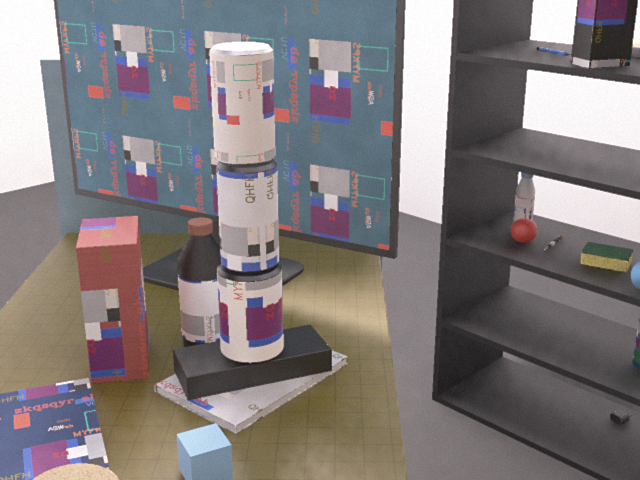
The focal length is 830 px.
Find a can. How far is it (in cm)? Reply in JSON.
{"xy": [243, 103], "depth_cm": 85.6}
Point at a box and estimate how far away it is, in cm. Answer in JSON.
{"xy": [230, 376], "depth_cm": 95.1}
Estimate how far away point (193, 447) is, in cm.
80.6
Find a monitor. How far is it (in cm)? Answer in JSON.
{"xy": [167, 113], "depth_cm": 125.0}
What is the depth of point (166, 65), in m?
1.222
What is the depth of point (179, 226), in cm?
147.0
